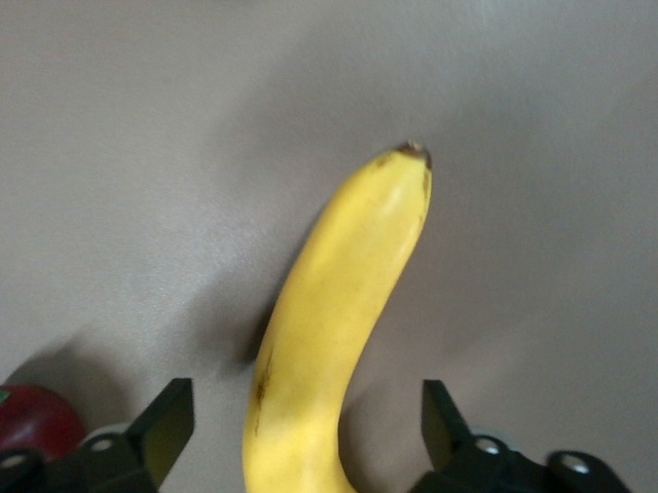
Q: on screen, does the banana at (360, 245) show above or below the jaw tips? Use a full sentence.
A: The banana at (360, 245) appears above the jaw tips in the picture.
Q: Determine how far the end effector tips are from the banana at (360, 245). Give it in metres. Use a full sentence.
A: Measured from the fingertips, the banana at (360, 245) is 0.072 metres away.
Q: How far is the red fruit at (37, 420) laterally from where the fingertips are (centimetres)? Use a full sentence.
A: Centering the tool tip on the red fruit at (37, 420) calls for a sideways translation of 9.5 centimetres left.
